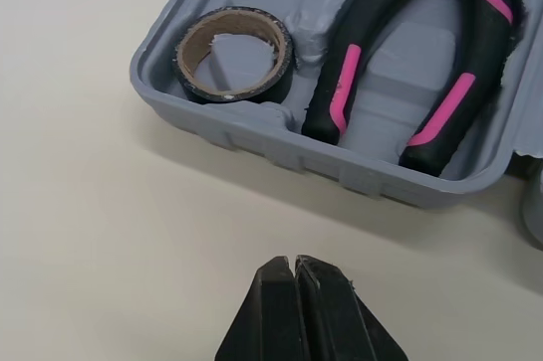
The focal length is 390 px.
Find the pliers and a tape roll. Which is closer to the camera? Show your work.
Pliers: at (484, 46), depth ≈ 12.1 cm
Tape roll: at (234, 20), depth ≈ 14.1 cm
Comparison: 12.1 < 14.1
Closer to the camera: pliers
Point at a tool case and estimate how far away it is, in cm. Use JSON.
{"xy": [529, 122], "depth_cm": 10.9}
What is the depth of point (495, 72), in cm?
11.8
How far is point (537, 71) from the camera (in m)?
0.116
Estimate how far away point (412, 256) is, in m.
0.125
